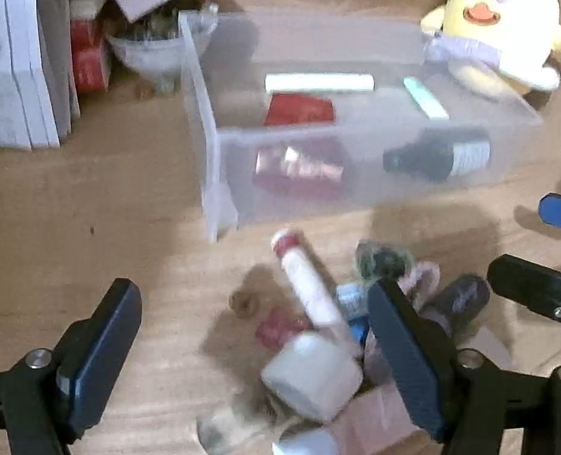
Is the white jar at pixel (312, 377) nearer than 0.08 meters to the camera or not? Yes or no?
no
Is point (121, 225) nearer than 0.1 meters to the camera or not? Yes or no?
no
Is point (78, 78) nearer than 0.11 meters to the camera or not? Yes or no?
no
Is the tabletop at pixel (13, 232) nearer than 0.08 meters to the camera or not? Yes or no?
no
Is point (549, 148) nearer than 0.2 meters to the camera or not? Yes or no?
no
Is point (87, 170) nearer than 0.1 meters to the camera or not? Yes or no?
no
